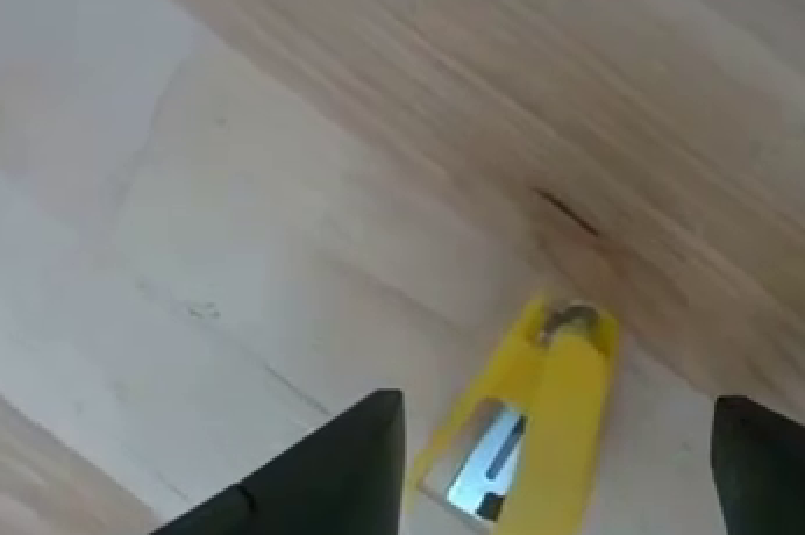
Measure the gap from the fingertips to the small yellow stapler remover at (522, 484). About 1.1 centimetres from the small yellow stapler remover at (522, 484).
